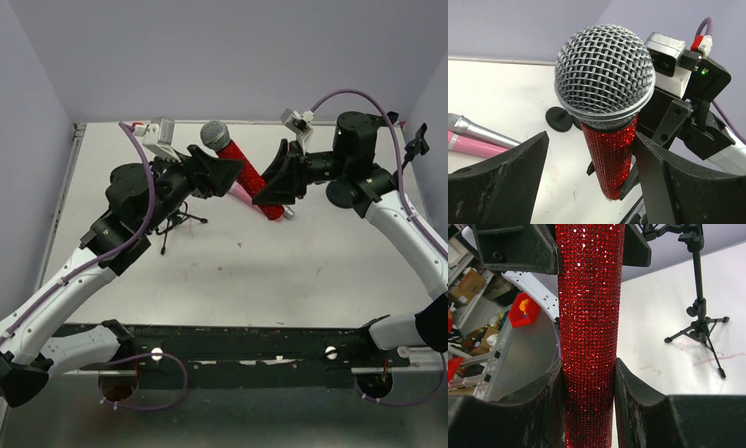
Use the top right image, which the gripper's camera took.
[request] Compute the distance between the fingertips and the pink microphone located at (470,145). (in mm) Roughly is fine. Digits only.
[reply] 412
[request] How far is it, along the gripper's heading, from the fingertips to the silver-grey microphone located at (480,133)? (in mm) Roughly is fine. Digits only.
[reply] 177
[request] What is the lateral distance, with direction, from the gripper tips to the silver-grey microphone located at (480,133)? (in mm) Roughly is fine.
[reply] left: 293
